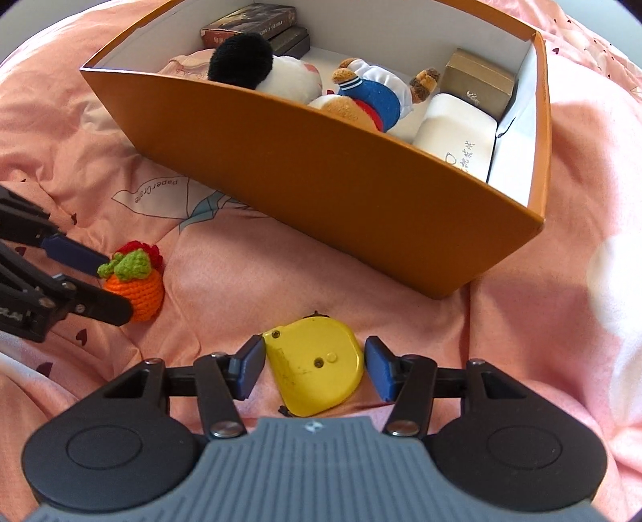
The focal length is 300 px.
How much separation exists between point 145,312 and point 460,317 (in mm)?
194

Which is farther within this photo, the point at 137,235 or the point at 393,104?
the point at 137,235

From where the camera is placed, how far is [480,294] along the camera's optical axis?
6.02 inches

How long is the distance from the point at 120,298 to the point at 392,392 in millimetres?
149

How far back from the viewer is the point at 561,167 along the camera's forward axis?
155 mm

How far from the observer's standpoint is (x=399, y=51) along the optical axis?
0.23m

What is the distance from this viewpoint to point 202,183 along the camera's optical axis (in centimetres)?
21.6

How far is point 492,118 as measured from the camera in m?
0.20

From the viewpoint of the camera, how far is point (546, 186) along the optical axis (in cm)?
8.4

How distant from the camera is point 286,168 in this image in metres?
0.14

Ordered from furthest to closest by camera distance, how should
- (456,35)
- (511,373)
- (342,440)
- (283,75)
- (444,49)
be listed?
1. (444,49)
2. (456,35)
3. (283,75)
4. (511,373)
5. (342,440)

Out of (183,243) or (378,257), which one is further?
(183,243)

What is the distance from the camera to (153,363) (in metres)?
0.08

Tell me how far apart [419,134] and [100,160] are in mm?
271

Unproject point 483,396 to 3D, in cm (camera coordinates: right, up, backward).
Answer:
(4.3, -3.2, -6.3)

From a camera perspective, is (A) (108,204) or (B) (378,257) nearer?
(B) (378,257)

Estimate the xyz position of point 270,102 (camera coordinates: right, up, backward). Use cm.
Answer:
(-1.7, 6.3, -9.9)

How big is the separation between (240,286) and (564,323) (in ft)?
0.61

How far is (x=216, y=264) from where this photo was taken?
0.18 meters

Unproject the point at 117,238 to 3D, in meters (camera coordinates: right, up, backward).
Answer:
(-0.166, 0.027, -0.211)

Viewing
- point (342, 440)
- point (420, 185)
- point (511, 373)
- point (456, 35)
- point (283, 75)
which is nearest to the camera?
point (342, 440)

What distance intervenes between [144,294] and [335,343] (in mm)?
119

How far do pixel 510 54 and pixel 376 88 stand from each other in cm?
14.5
